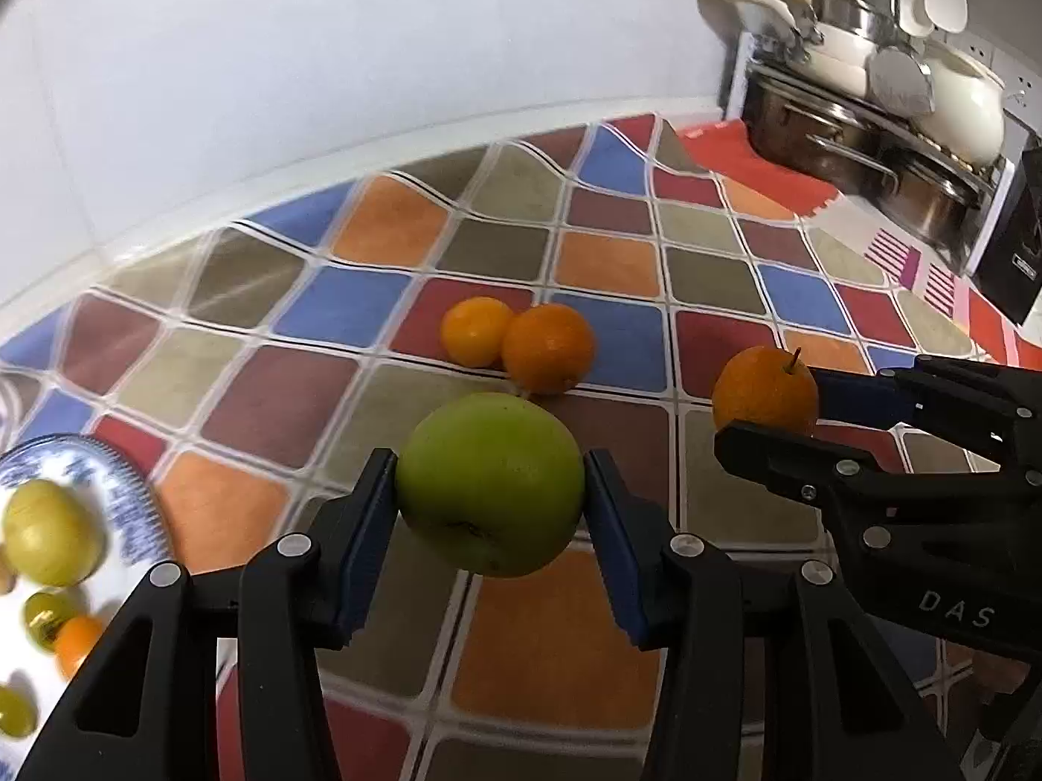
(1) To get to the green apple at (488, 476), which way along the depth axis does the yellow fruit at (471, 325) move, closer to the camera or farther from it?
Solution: closer
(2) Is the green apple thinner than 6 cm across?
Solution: yes
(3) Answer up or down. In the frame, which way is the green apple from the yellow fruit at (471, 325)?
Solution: down
